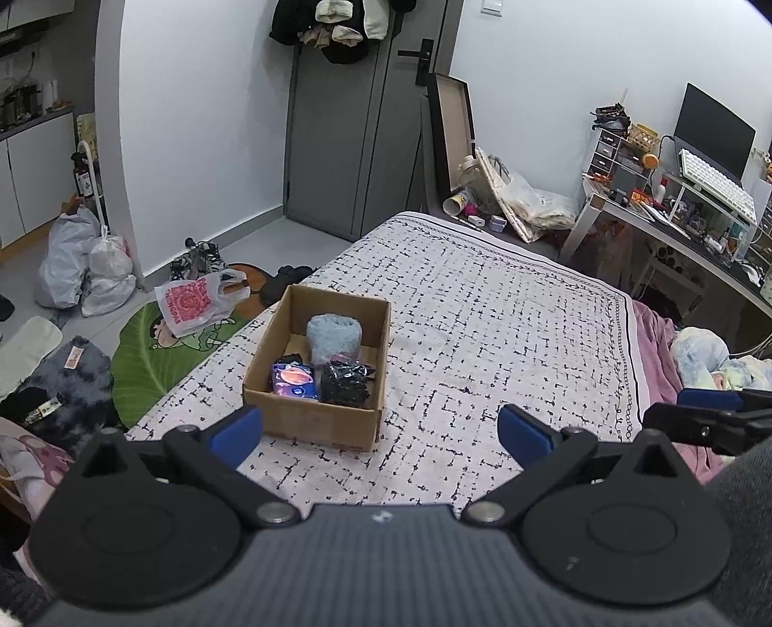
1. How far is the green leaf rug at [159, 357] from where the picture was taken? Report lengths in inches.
around 40.5 inches
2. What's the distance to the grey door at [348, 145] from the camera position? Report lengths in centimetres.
around 154.4 centimetres
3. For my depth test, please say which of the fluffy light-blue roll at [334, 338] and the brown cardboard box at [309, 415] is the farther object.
the fluffy light-blue roll
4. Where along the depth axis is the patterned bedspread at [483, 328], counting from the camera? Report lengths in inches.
around 25.5 inches
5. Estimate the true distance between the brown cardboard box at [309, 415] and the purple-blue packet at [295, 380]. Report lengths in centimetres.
around 7.3 centimetres
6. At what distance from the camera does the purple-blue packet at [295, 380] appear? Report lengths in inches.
around 17.4 inches
